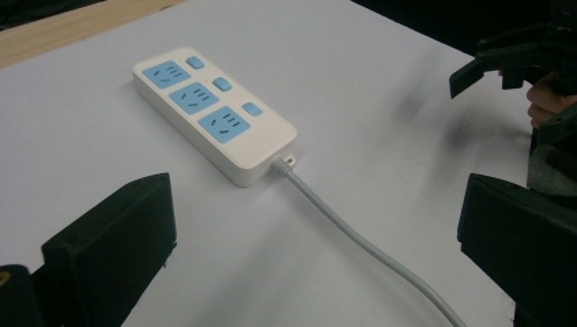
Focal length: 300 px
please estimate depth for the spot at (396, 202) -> It's 11in away.
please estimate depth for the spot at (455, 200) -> It's 12in away.
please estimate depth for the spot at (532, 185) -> It's 13in away.
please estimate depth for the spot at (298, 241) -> It's 9in away.
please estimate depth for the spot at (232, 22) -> It's 16in away.
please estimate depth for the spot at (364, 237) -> It's 9in away.
